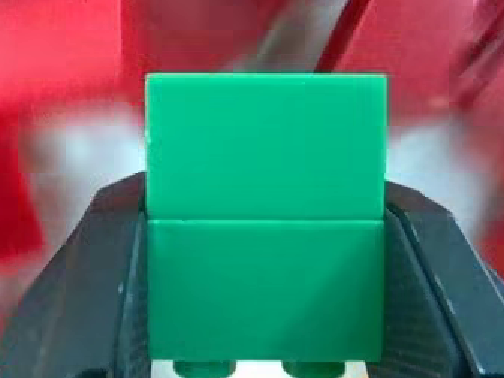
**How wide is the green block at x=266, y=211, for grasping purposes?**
My estimate is 3.1 centimetres.

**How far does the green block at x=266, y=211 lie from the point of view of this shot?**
Its depth is about 7.8 centimetres.

